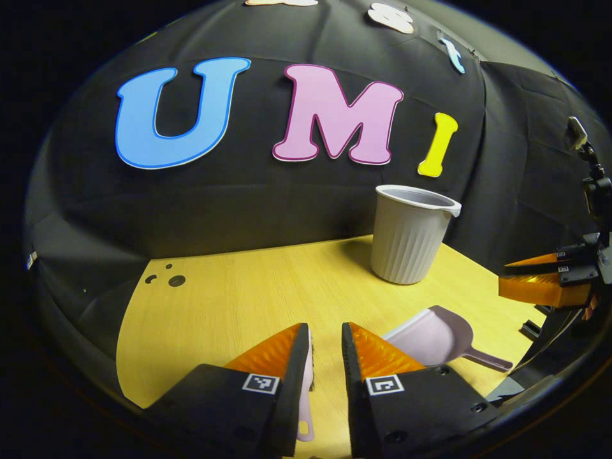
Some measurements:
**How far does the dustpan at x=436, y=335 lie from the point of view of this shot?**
30.7 centimeters

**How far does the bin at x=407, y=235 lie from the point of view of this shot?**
43.5 centimeters

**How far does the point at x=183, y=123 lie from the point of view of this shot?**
36.3 centimeters

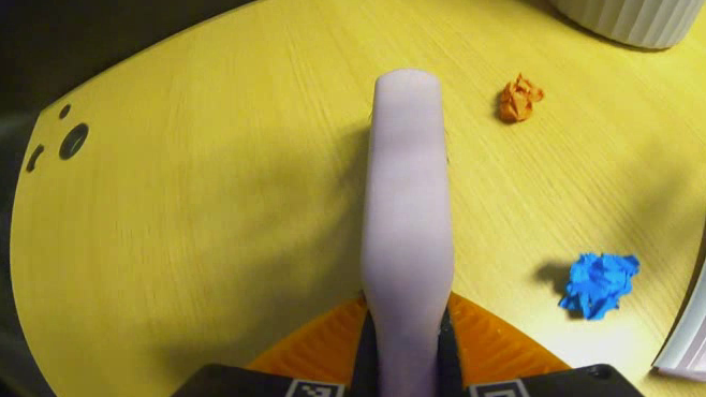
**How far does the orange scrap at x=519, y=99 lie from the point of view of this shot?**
19.9 centimeters

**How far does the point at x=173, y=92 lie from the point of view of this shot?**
27.1 centimeters

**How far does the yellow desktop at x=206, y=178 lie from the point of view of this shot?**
22.3 centimeters

